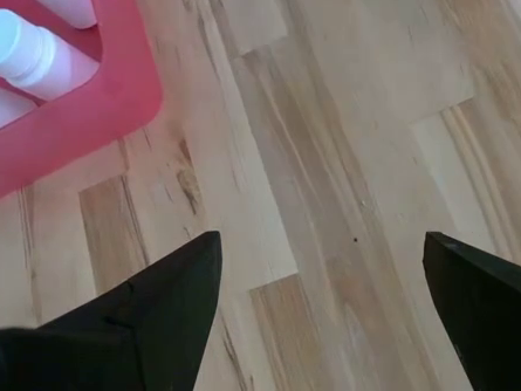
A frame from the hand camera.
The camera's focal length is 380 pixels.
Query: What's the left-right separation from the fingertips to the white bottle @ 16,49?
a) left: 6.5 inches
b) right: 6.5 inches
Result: a) left: 6.5 inches
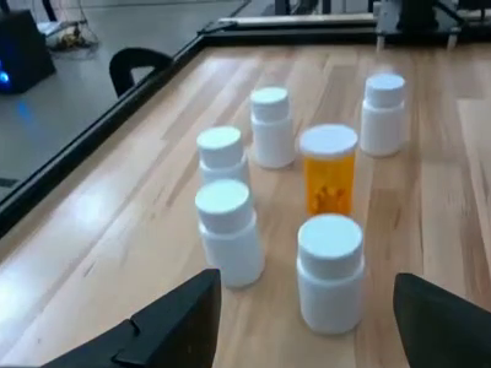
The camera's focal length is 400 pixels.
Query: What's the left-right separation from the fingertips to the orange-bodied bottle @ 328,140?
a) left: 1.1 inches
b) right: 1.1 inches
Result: b) right: 1.1 inches
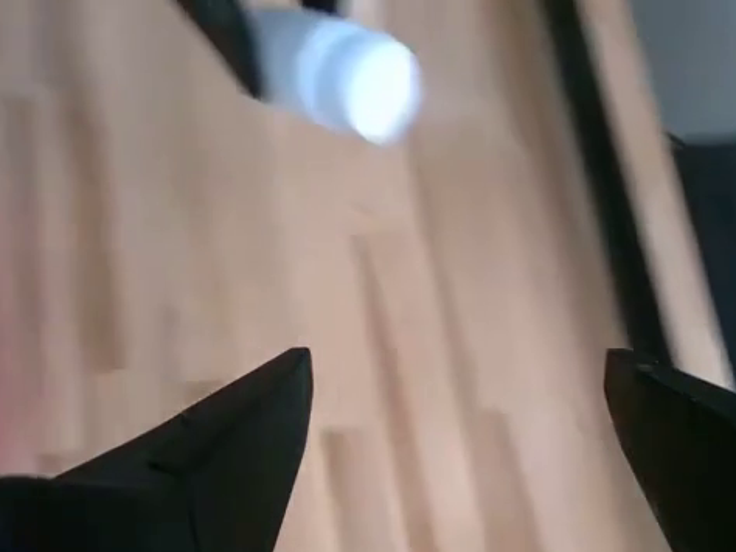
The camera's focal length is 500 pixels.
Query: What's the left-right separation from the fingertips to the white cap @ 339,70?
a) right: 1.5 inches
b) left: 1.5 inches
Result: b) left: 1.5 inches
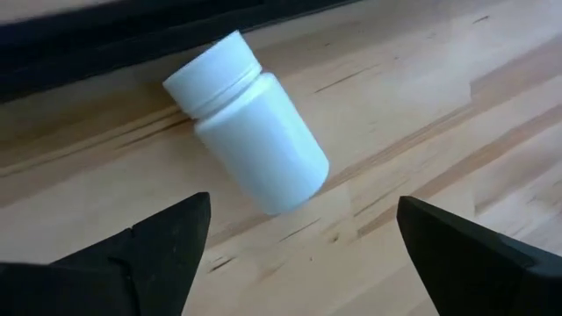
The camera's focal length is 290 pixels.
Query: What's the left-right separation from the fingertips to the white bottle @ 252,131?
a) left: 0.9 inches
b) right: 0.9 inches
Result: a) left: 0.9 inches
